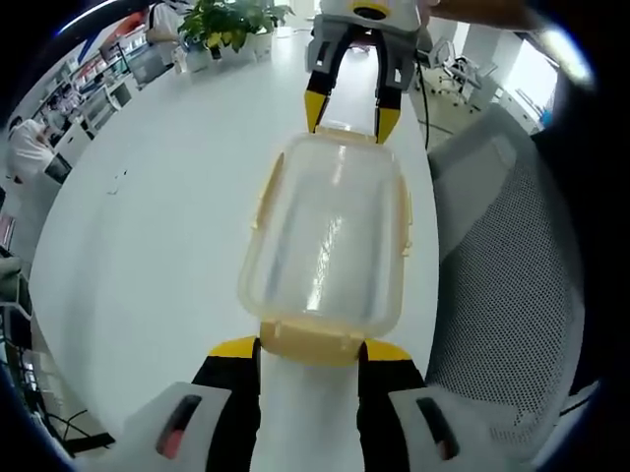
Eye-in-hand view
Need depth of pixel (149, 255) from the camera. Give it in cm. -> 23.0 centimetres
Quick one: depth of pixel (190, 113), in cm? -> 36.7 centimetres
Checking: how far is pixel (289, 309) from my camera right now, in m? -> 0.180 metres
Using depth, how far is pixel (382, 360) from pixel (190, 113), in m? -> 0.568 metres
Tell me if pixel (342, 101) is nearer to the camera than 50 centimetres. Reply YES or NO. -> YES
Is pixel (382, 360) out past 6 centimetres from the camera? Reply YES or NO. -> YES
